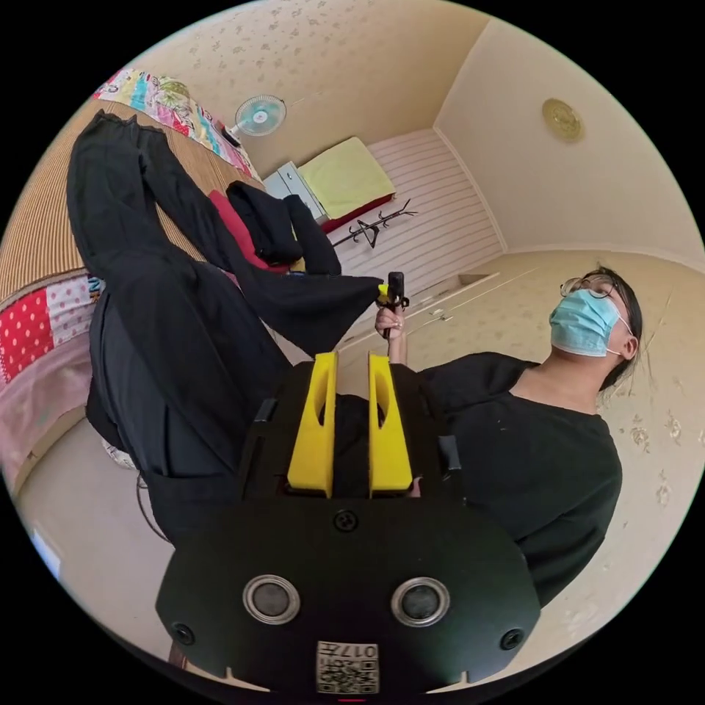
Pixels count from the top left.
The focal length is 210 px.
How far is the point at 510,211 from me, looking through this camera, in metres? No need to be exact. Estimated at 2.00 m.
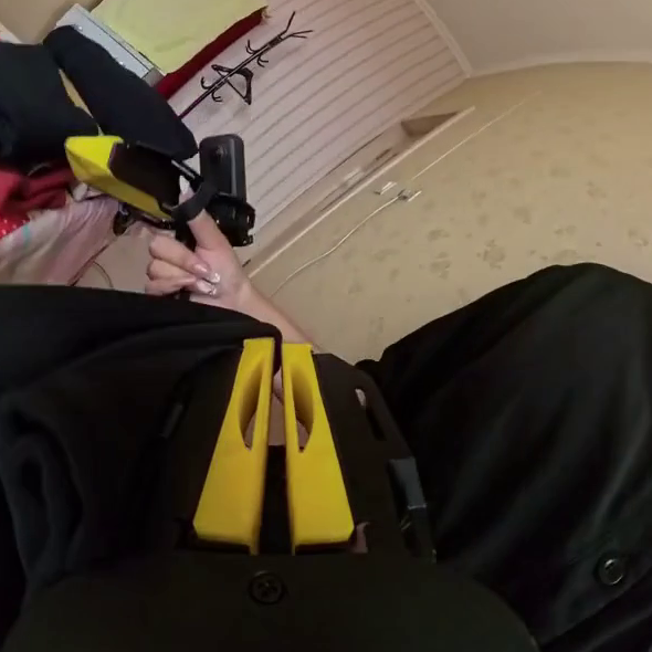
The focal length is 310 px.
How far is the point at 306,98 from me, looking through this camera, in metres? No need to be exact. Estimated at 2.36 m.
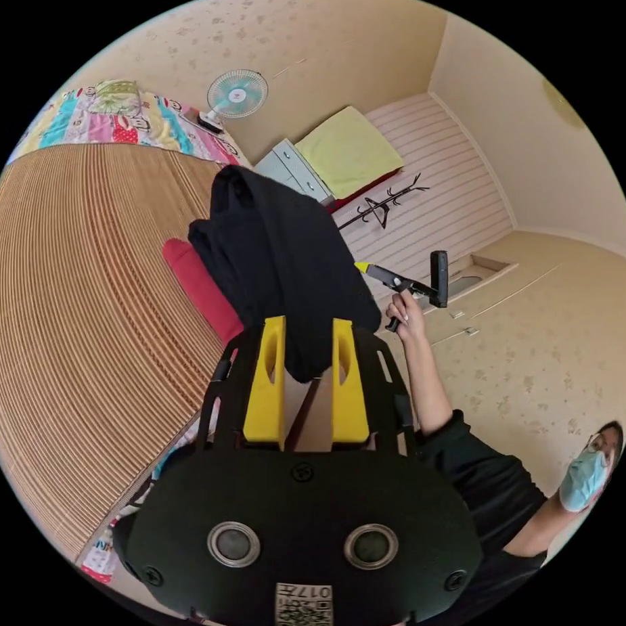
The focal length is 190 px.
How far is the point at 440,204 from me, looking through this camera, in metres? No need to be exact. Estimated at 2.06 m.
